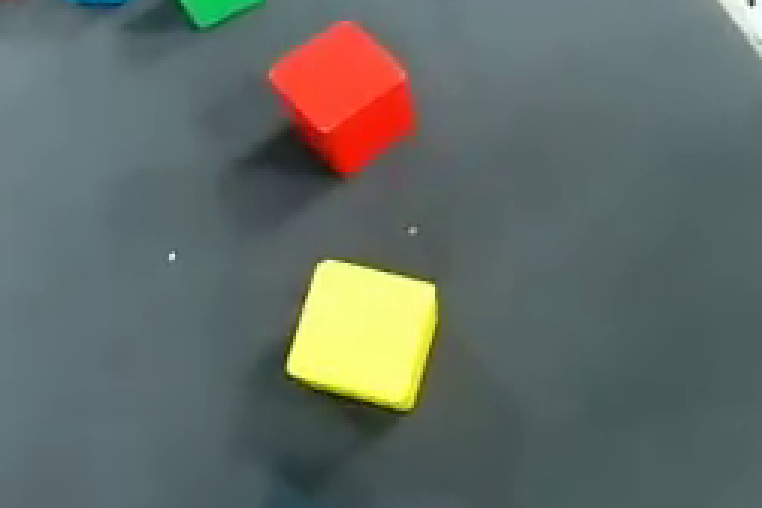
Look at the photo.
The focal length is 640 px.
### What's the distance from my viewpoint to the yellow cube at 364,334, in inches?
6.1in.

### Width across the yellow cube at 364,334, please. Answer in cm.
Looks like 3.2cm.

